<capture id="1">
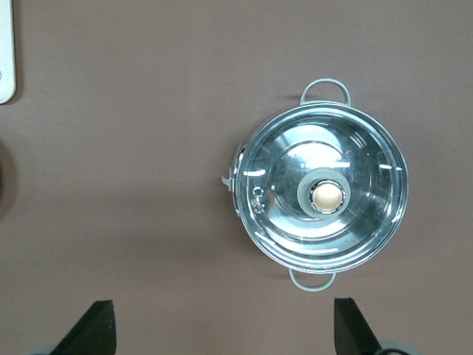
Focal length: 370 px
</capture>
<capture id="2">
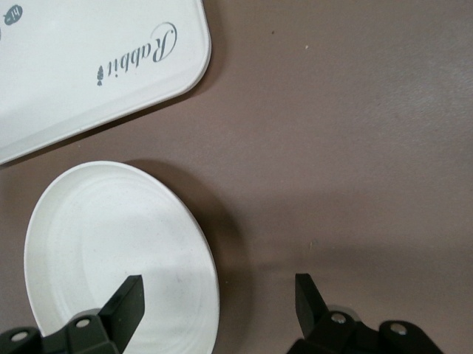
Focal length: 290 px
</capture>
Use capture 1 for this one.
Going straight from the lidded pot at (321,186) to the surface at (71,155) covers 45.3cm.
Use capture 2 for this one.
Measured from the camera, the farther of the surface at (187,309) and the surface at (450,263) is the surface at (187,309).
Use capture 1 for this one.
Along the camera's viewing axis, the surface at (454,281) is 65.1cm out.
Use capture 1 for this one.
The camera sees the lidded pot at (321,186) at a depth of 46.7cm.
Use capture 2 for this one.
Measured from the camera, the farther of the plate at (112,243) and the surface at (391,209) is the plate at (112,243).
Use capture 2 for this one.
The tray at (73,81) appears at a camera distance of 25.9cm.
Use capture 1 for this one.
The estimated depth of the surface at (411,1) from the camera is 60.4cm.
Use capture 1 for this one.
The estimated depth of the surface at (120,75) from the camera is 65.0cm.
